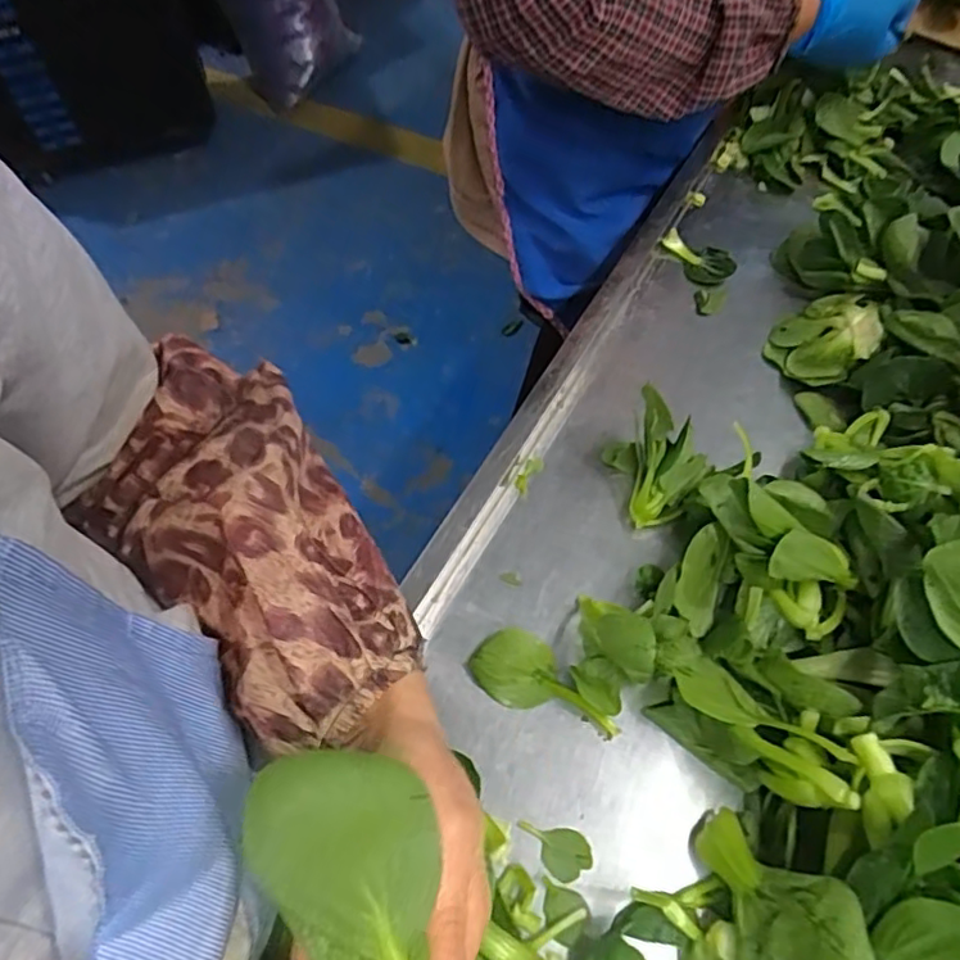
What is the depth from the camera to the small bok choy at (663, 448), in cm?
49.6
